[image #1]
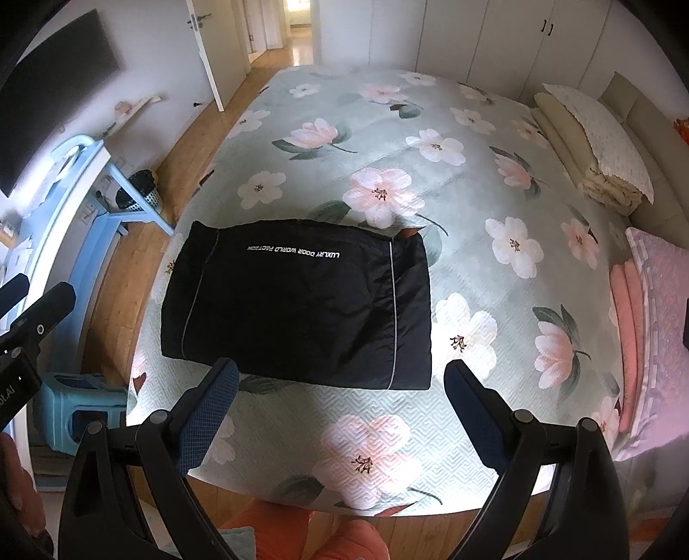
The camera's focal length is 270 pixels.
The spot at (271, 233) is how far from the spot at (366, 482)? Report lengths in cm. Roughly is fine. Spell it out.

fifty-one centimetres

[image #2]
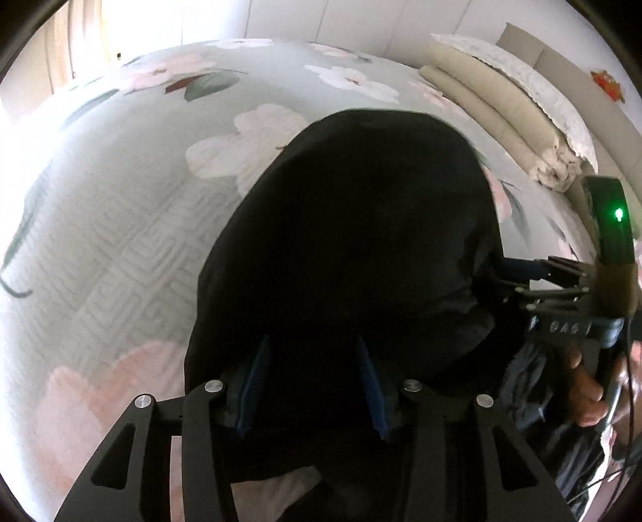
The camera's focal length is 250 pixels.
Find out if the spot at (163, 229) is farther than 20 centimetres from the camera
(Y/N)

N

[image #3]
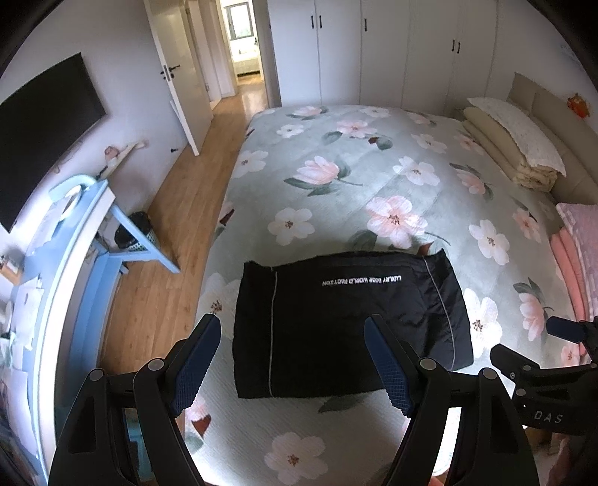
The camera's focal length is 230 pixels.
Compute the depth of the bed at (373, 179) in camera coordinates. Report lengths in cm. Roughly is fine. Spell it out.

seventy-six centimetres

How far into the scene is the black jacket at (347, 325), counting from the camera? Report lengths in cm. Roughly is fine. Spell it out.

forty-three centimetres

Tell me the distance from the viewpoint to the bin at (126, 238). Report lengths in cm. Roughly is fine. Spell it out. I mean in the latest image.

one hundred nine centimetres

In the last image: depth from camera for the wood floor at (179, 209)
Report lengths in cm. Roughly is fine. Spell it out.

one hundred fifty-seven centimetres

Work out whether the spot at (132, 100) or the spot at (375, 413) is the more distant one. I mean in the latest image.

the spot at (132, 100)

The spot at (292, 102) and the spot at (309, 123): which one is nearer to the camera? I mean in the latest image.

the spot at (309, 123)

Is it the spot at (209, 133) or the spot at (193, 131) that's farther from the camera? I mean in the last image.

the spot at (209, 133)

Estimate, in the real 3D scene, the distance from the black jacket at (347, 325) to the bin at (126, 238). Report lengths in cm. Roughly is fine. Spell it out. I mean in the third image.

one hundred twenty-nine centimetres

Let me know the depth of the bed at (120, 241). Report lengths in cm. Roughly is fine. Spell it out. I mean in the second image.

thirteen centimetres

